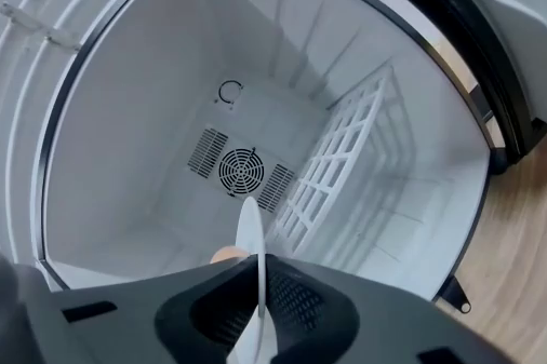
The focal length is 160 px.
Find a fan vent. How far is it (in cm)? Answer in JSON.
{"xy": [242, 169], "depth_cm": 29.0}
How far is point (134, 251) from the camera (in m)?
0.195
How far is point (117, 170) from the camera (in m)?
0.169
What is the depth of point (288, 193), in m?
0.305
